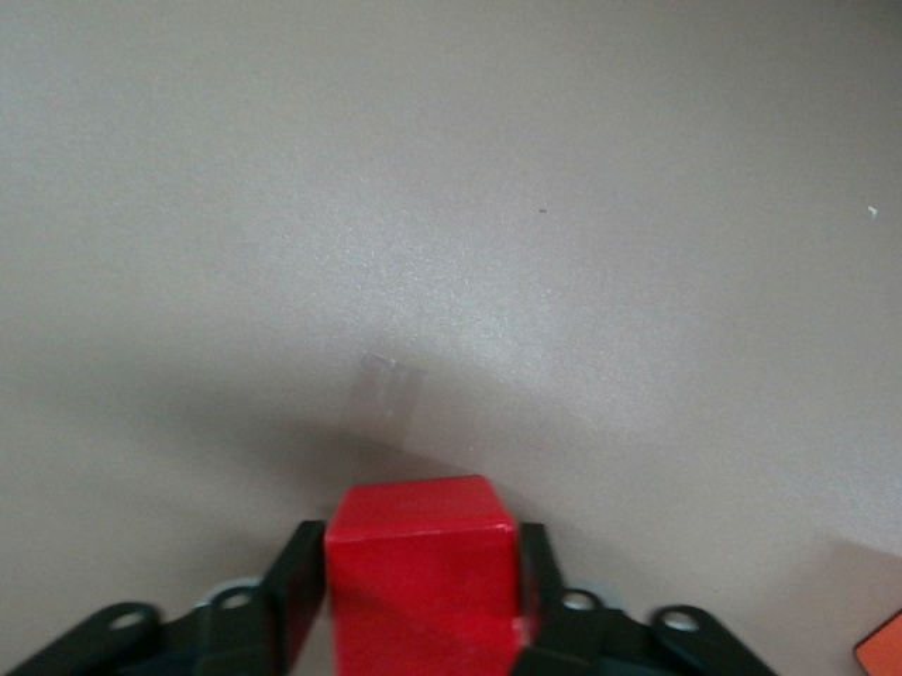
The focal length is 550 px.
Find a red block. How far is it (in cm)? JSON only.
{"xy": [423, 562], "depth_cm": 14.0}
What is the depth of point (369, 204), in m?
0.186
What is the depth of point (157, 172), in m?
0.180
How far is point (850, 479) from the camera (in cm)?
20.2
